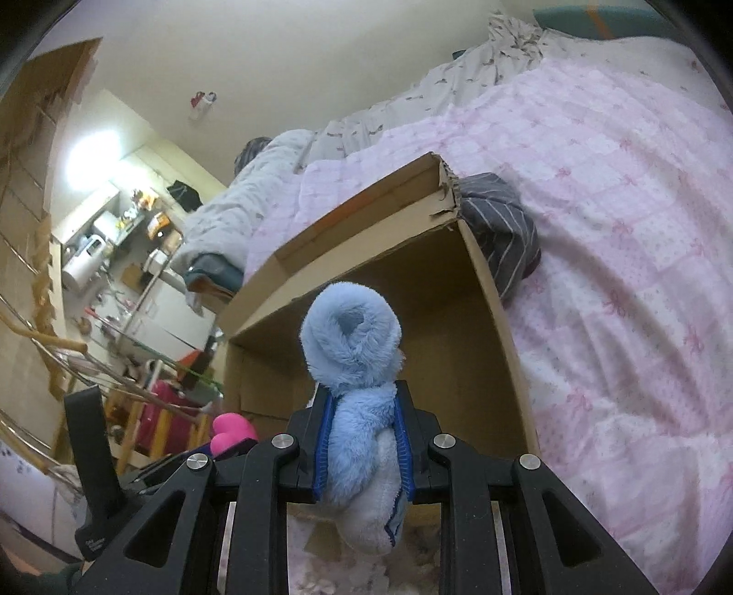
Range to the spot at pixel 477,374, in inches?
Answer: Approx. 9.1 inches
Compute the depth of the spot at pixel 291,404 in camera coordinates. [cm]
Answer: Approx. 35.2 centimeters
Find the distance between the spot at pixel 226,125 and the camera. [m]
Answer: Approx. 1.262 meters
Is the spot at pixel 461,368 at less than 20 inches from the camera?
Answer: Yes
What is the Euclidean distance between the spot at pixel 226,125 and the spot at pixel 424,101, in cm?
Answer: Approx. 123.4 centimeters
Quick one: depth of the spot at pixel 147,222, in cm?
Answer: Approx. 240.3 centimeters
